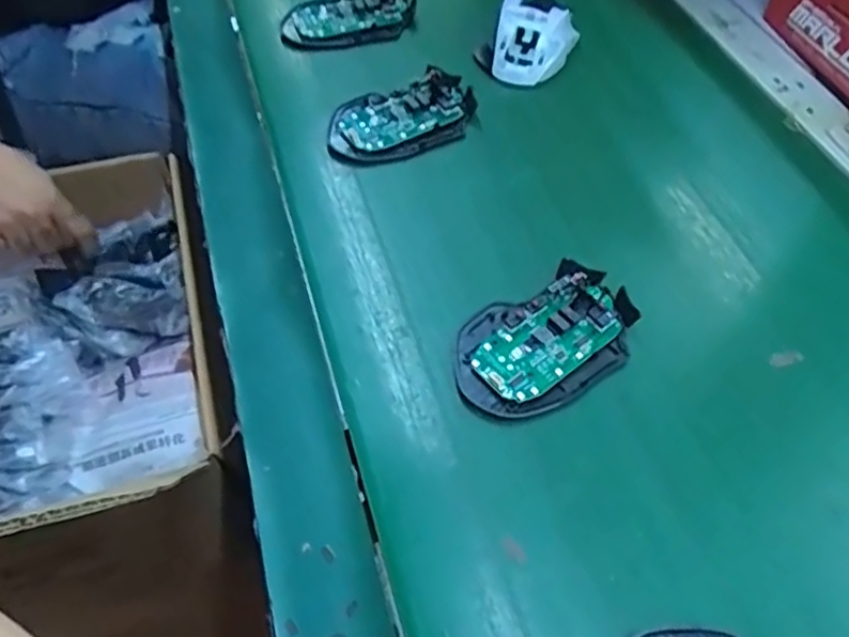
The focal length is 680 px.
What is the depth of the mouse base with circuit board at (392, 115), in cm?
50.8
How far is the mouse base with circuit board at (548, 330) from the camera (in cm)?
39.0
